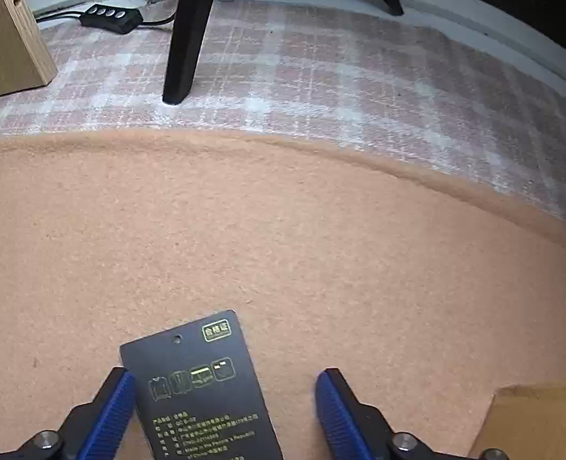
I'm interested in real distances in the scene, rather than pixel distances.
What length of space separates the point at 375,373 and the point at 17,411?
0.160 m

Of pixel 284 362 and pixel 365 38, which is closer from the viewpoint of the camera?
pixel 284 362

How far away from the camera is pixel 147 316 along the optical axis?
0.121 metres

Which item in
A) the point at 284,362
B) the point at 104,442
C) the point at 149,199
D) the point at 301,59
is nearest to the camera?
the point at 104,442

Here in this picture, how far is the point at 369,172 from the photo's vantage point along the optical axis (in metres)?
0.149

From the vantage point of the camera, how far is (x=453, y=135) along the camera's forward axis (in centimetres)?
16.7

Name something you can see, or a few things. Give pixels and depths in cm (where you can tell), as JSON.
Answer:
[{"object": "power strip", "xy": [113, 17], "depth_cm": 20.0}, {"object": "plaid cloth", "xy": [331, 72], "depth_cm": 18.0}, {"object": "cardboard box", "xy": [549, 425]}, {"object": "black card", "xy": [216, 431], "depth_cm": 10.5}]

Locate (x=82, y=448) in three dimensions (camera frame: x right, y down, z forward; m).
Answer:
(-0.047, 0.051, 0.057)

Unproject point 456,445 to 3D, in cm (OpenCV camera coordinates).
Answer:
(7.7, 8.3, 10.5)

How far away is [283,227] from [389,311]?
0.054m

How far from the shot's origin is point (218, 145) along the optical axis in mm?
151

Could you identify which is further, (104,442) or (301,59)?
(301,59)

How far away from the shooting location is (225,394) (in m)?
0.111

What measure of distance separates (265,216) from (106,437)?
10.1 centimetres

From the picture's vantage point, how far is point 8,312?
11.8cm

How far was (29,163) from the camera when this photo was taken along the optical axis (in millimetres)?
151

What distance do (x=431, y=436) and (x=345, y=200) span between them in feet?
0.342

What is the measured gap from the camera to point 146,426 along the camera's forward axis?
0.340 feet
